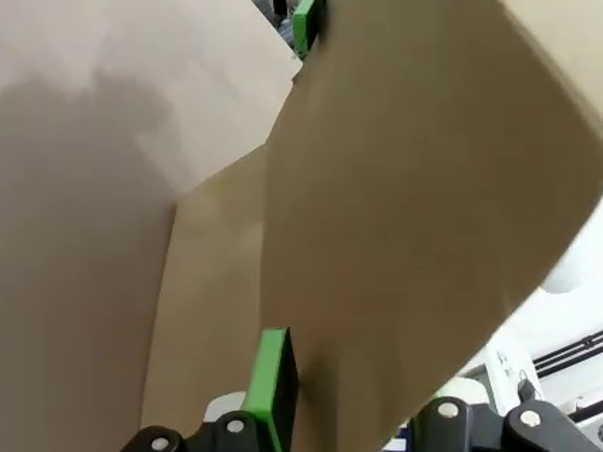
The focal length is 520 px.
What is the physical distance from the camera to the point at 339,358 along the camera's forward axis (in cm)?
14.0

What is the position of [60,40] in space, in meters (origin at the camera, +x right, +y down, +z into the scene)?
(-0.171, -0.128, 0.319)

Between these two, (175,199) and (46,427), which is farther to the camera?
(175,199)

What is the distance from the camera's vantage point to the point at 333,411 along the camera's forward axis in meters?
0.136

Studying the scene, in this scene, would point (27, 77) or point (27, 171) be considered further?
point (27, 77)

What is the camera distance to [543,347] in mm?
2314

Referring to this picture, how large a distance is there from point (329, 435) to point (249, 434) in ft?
0.110

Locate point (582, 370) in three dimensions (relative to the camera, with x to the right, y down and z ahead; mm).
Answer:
(1343, 713, 2165)

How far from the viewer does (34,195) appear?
0.253 meters

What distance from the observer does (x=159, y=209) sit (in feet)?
1.121

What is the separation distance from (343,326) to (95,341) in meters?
0.162

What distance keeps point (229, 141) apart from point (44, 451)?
33.3 cm

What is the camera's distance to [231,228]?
29.1 cm

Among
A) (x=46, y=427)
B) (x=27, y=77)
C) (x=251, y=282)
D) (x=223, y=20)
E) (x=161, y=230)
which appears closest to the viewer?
(x=46, y=427)

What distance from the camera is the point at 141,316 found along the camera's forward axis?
0.933 ft

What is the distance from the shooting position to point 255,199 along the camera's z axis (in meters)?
0.293

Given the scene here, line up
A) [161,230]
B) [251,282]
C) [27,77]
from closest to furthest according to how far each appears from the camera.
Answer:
[251,282], [27,77], [161,230]

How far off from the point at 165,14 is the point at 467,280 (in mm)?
464

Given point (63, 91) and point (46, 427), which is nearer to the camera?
point (46, 427)

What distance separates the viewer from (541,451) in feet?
0.297

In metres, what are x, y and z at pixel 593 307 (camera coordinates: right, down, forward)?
(1.428, 0.415, 2.228)

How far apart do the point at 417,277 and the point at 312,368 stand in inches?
2.46

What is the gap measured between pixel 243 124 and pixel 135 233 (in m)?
0.228
